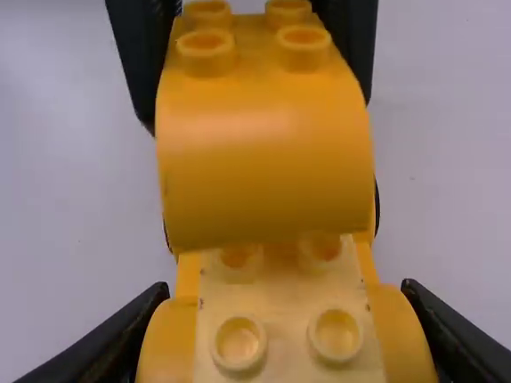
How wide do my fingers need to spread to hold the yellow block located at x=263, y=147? Probably around 3.1 centimetres.
